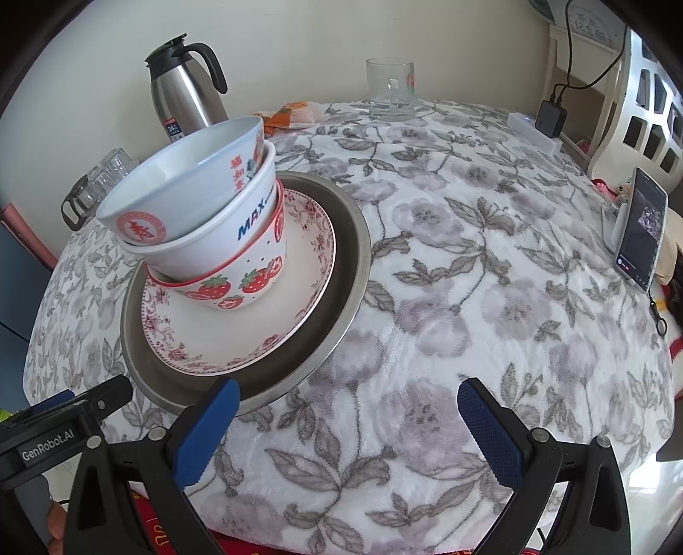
Please compare the spot at pixel <195, 267> and the spot at pixel <144, 234> and say which is nearer to the camera.
The spot at pixel <144, 234> is closer to the camera.
Please compare the spot at pixel <175, 113> and the spot at pixel <481, 405> and say which is nearer to the camera.
The spot at pixel <481, 405> is closer to the camera.
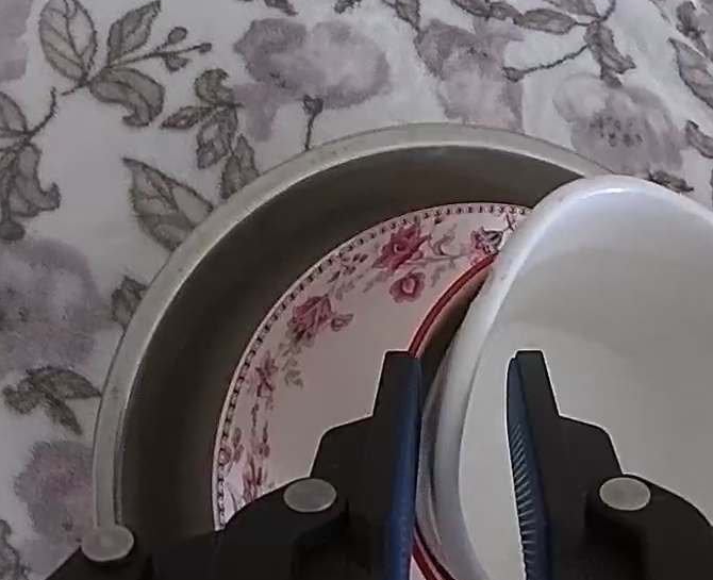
Please compare the large white bowl at <651, 357> and the spot at pixel <221, 96> and say which is nearer to the camera.
The large white bowl at <651, 357> is closer to the camera.
Please compare the floral plate at <332, 325> and the spot at pixel <416, 64> and say which is nearer to the camera.
The floral plate at <332, 325> is closer to the camera.
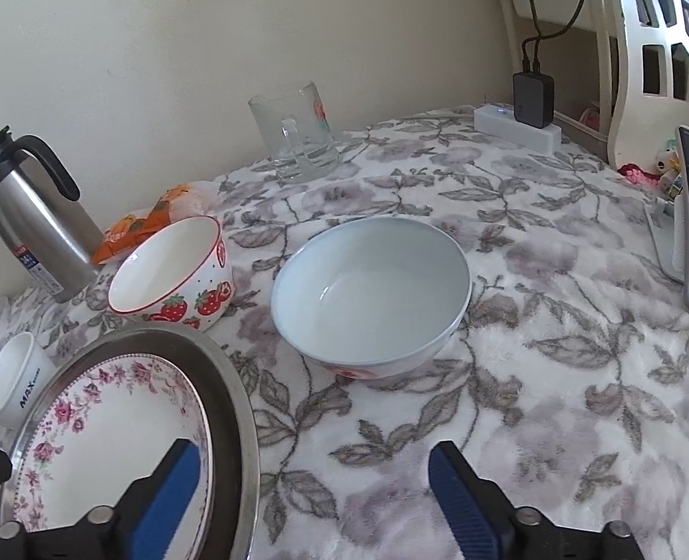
Please compare the plate at <98, 442> and the strawberry bowl at <173, 270> and say which is nearer to the camera.
The plate is closer to the camera.
Please compare the power strip at <517, 127> and the blue bowl at <371, 293> and say which is nearer to the camera.
The blue bowl is closer to the camera.
